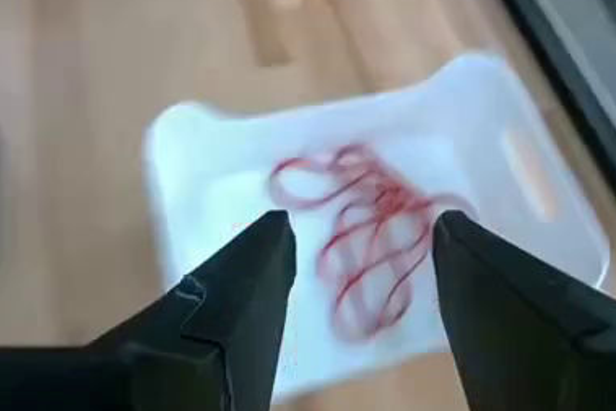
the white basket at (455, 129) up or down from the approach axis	down
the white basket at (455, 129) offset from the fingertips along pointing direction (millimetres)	222
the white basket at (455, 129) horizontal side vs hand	right
